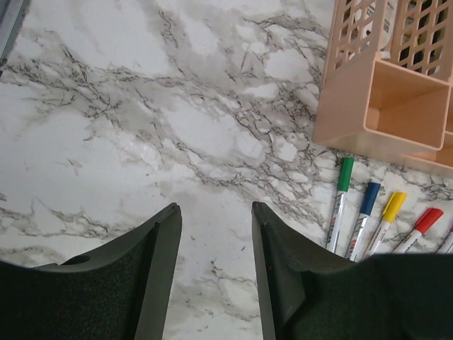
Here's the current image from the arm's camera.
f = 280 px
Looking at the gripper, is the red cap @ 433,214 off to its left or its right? Right.
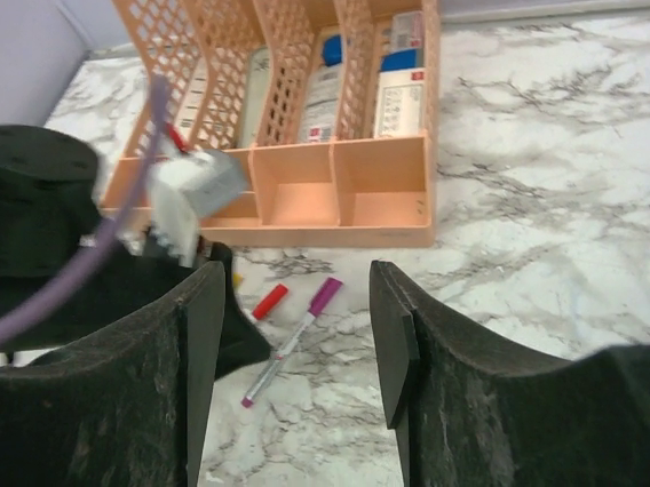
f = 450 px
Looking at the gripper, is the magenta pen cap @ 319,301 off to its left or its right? Right.
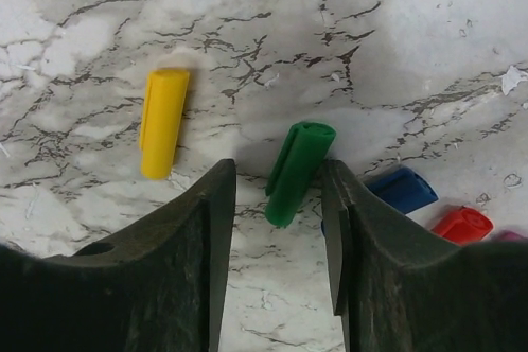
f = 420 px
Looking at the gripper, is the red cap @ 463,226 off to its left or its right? Right.
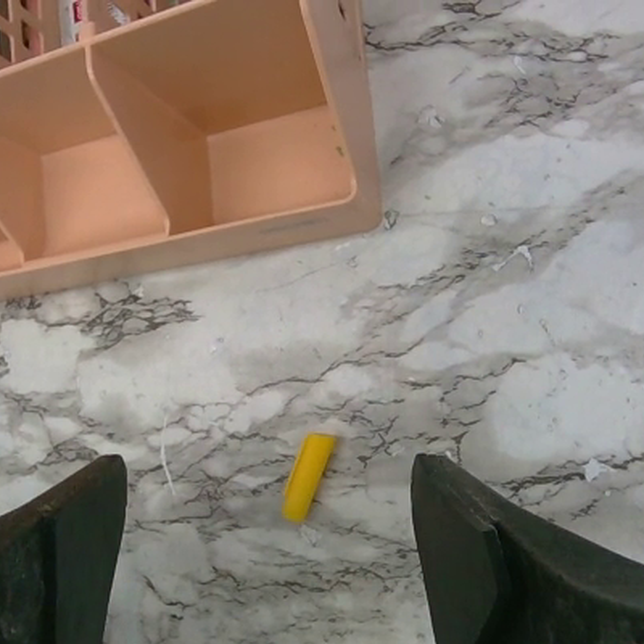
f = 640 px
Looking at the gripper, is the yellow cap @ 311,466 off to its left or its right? Right.
